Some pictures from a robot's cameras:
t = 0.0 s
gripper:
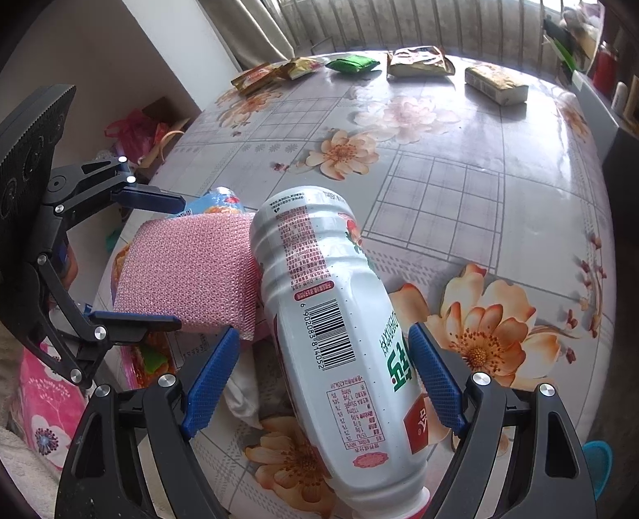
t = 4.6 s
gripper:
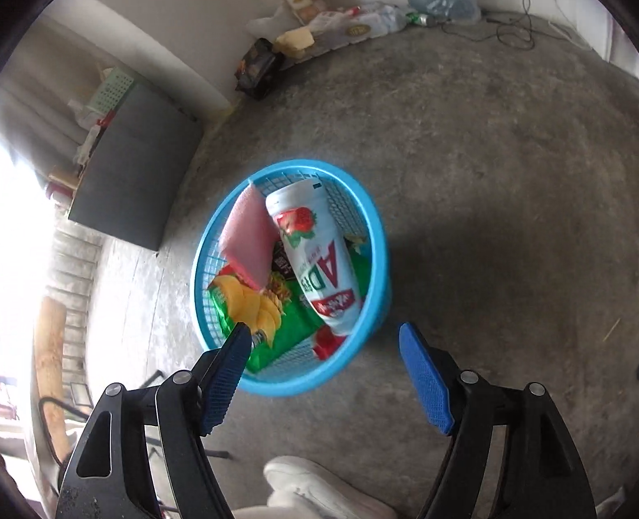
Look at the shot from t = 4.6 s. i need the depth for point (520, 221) 32 cm.
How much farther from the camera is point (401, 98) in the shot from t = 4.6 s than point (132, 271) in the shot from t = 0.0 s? 37 cm.
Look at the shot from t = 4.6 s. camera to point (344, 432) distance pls 39 cm.
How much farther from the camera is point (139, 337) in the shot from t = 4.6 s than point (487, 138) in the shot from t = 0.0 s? 65 cm.
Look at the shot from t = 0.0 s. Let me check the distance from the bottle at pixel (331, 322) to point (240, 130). 33 cm.
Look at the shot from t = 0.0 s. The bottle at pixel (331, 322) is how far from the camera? 10 cm.
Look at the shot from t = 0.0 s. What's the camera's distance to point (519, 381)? 10 cm.
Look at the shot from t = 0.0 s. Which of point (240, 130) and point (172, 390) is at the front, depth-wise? Point (172, 390).
